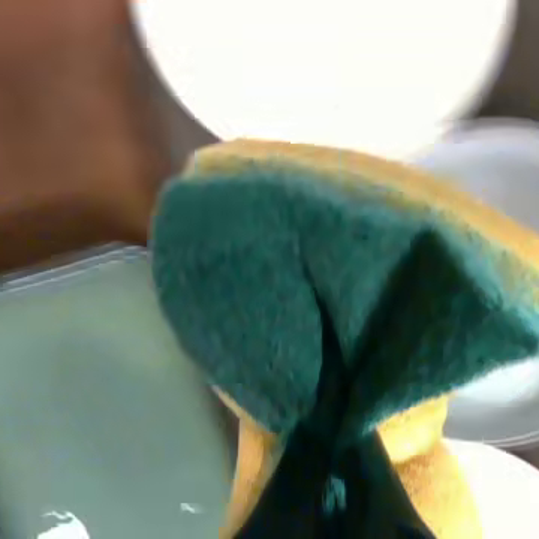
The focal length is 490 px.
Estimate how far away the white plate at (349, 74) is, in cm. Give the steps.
Physical size: about 18.5 cm
Edge pixels: (163, 78), (493, 78)
Size in the image = 493 - 163 = 330 px
Distance from the camera = focal length * physical size / size in the image = 490 * 18.5 / 330 = 27.5 cm
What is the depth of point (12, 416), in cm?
30.1
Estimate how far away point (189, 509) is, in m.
0.309
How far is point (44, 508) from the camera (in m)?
0.312
